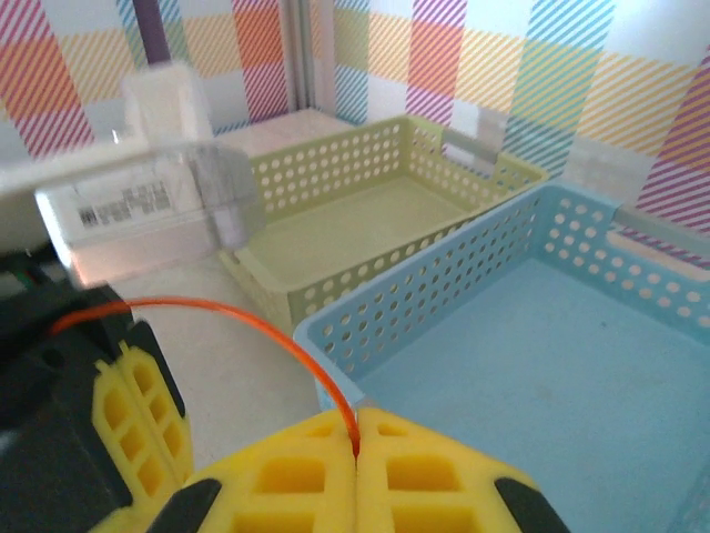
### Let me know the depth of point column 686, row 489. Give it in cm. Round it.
26 cm

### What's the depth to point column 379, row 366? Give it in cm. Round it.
33 cm

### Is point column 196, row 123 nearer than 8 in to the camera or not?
Yes

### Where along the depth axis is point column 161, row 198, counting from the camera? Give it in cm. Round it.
9 cm

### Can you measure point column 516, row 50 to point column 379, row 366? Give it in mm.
412 mm

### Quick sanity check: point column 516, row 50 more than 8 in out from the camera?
Yes

